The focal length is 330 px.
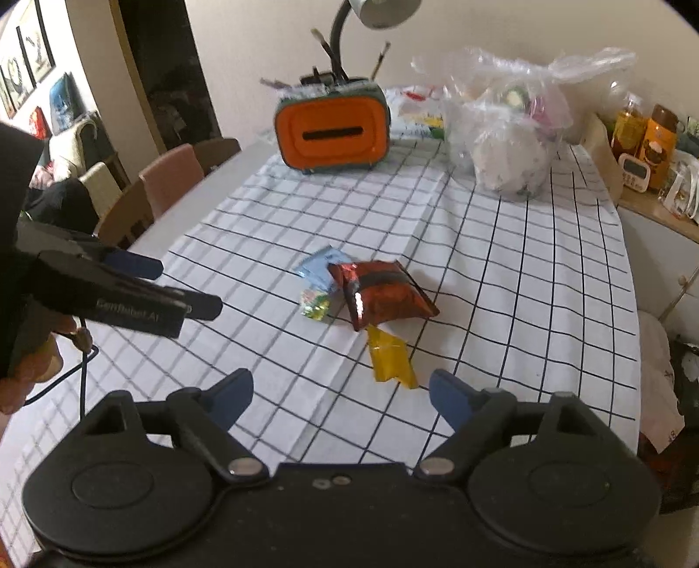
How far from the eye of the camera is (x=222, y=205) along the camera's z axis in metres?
0.537

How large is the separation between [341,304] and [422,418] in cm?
15.7

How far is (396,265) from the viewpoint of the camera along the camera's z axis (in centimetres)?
34.0

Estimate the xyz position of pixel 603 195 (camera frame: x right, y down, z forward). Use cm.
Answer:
(49.1, -19.2, 44.6)

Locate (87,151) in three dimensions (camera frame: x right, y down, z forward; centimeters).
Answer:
(-151.8, -86.1, 132.6)

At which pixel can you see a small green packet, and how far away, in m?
[315, 305], 0.353 m

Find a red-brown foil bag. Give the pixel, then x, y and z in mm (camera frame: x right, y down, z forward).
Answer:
(381, 296), at (36, -1, 310)

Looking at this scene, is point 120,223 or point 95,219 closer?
point 120,223

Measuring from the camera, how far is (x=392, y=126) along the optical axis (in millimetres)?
644

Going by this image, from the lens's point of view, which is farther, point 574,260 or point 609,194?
point 609,194

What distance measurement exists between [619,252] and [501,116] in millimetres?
281

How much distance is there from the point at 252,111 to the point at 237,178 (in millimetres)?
596

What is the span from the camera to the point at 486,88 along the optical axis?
0.395m

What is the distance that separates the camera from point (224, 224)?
49.7 centimetres

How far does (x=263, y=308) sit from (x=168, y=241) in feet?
0.839

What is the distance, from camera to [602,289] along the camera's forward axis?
0.335 meters

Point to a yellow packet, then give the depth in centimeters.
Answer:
(389, 358), 28.5 centimeters

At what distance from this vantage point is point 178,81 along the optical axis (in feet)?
7.914

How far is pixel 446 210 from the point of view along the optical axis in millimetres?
456

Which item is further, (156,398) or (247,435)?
(156,398)

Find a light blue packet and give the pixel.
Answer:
(318, 268)
